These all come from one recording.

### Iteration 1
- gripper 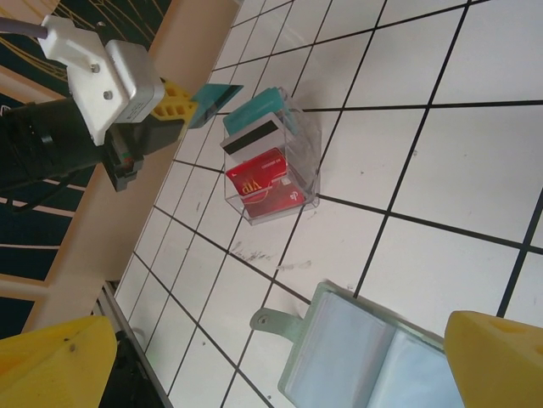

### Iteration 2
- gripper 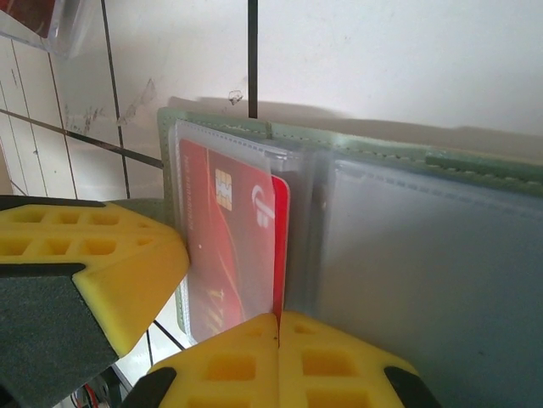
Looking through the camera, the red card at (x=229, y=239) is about 104 mm away.
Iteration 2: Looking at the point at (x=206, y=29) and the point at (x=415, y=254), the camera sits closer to the point at (x=415, y=254).
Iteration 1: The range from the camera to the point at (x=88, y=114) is 234 mm.
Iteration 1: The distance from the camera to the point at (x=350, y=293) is 284 mm.
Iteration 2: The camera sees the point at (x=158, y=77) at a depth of 130 mm.
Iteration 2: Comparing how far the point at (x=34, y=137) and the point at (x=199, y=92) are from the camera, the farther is the point at (x=34, y=137).
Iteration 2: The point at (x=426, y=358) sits 74 mm from the camera.
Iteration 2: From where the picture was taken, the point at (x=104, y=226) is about 119 mm away.
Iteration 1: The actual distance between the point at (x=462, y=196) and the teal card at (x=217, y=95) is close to 231 mm.
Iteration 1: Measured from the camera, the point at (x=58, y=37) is 194 mm away.
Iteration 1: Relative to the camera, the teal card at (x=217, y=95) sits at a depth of 325 mm.
